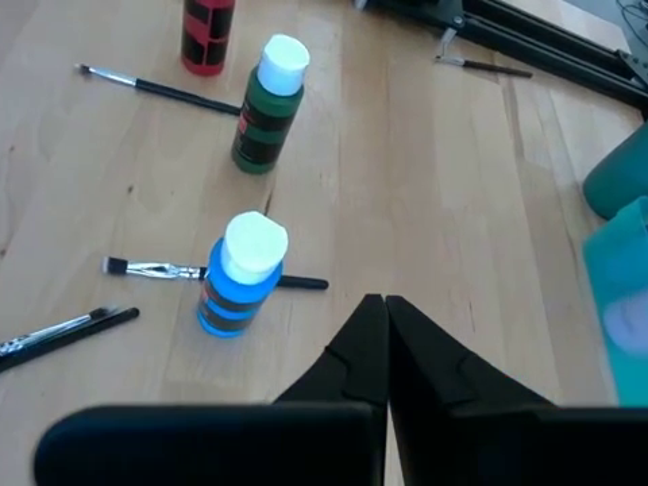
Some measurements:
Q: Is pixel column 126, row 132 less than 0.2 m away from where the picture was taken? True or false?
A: False.
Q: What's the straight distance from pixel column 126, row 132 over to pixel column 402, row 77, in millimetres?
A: 263 mm
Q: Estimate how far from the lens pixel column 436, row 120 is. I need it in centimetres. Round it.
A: I'd say 42 cm.
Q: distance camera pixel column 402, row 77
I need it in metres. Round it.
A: The camera is 0.43 m from pixel column 402, row 77.
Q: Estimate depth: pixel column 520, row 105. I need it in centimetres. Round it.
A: 48 cm or so.
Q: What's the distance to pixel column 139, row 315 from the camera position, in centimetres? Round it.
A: Somewhere near 25 cm.
